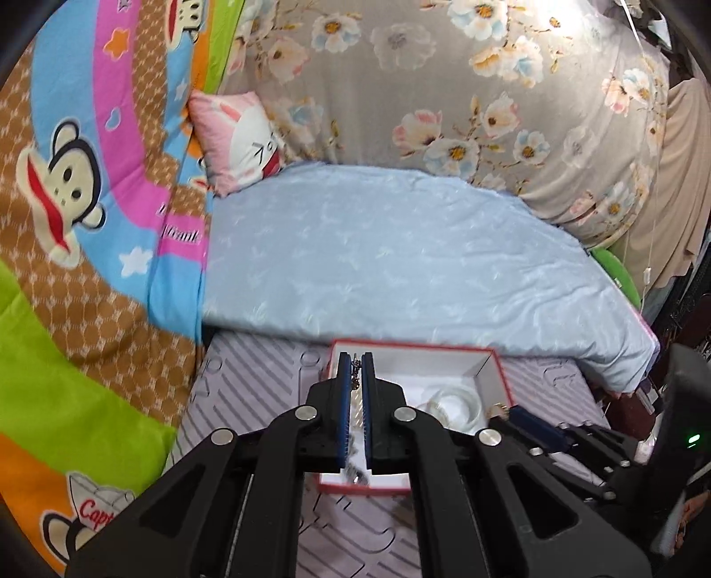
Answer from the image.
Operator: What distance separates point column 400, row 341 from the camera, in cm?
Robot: 39 cm
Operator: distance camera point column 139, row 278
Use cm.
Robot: 32 cm
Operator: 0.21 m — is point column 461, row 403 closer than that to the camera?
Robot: no
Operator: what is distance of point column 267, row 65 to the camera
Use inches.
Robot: 28 in
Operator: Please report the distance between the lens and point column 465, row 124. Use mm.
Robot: 828 mm
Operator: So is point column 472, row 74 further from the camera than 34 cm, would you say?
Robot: yes
